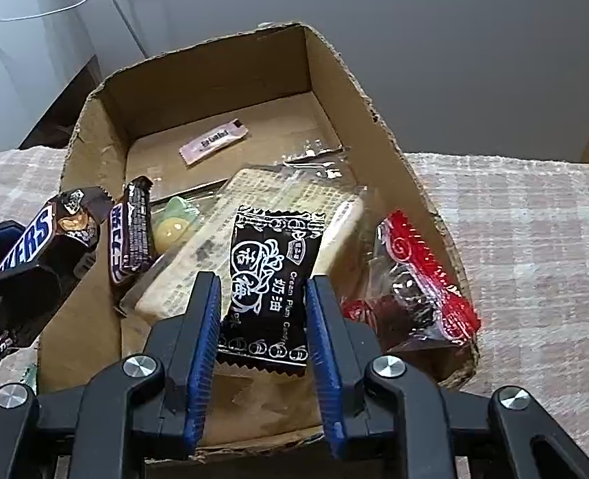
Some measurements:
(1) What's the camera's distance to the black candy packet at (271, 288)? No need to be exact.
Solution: roughly 0.12 metres
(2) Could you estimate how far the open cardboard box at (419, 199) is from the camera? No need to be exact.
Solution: roughly 0.17 metres
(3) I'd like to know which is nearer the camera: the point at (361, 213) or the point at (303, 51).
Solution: the point at (361, 213)
